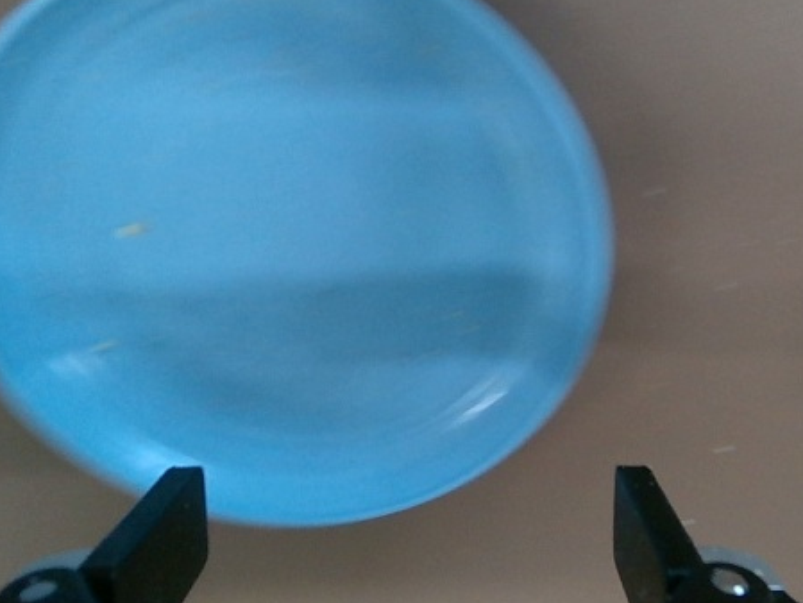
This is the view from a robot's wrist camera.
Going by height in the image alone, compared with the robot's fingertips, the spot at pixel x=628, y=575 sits lower.
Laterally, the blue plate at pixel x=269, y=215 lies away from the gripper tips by 5.1 cm to the left.
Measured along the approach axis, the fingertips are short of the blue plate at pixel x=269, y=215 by 6.5 cm.
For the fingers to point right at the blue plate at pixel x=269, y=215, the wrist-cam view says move up.
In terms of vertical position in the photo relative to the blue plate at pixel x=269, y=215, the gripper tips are further down.
